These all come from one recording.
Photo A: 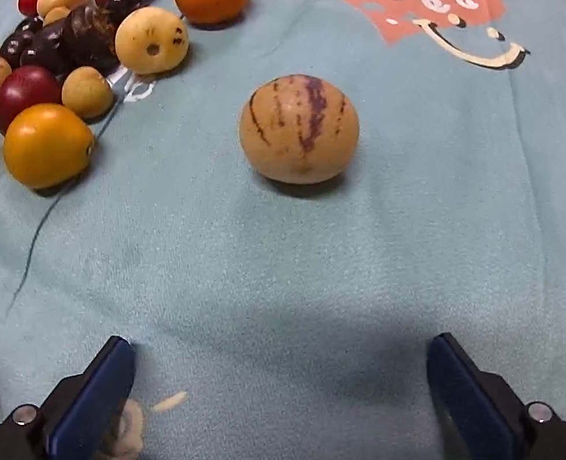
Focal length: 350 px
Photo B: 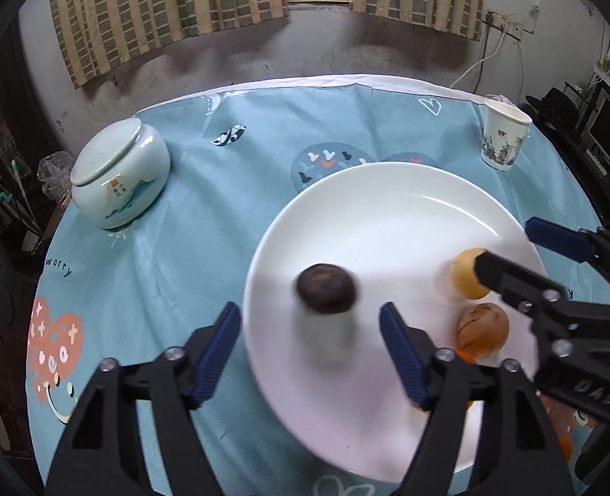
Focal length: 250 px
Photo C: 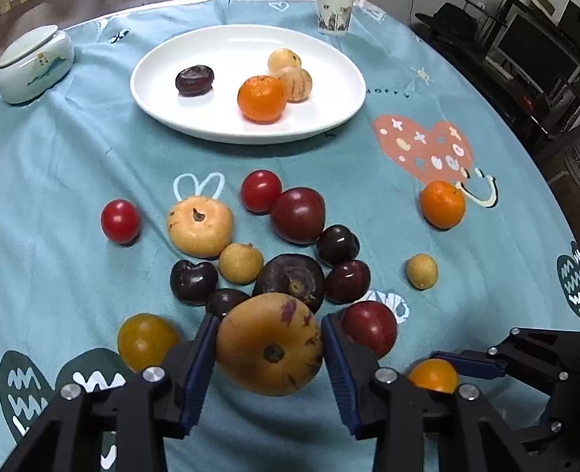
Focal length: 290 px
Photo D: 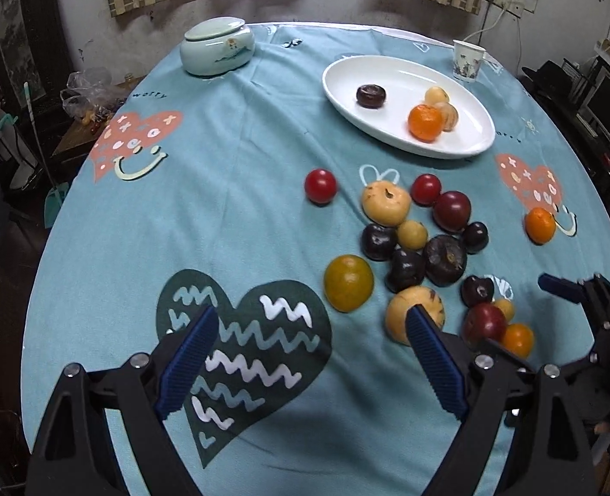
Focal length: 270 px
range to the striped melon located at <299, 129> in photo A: 4.1 inches.
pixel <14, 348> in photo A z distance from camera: 4.1 inches.
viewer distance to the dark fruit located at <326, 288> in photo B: 6.3 inches.
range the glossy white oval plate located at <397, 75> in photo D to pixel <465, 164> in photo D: 8.0 inches.
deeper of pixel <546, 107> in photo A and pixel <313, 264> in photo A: Pixel <546, 107> in photo A.
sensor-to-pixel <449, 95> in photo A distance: 6.1 inches.
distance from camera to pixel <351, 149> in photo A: 4.5 inches.
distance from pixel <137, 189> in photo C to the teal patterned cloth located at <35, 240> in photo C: 4.1 inches.
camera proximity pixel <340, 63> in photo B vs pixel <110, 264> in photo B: Pixel <110, 264> in photo B.
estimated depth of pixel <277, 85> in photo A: 4.2 inches.
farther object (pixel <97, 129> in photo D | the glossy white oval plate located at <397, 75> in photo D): Pixel <97, 129> in photo D.
